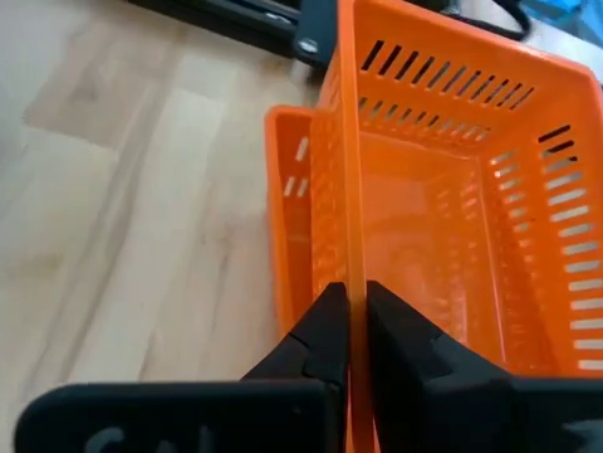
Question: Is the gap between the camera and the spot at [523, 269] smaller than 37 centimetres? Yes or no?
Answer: yes

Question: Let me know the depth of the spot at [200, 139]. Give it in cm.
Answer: 22 centimetres, roughly.

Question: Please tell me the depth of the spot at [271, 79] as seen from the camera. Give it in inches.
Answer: 10 inches, roughly.

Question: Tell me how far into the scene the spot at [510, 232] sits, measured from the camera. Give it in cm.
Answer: That's 19 centimetres.

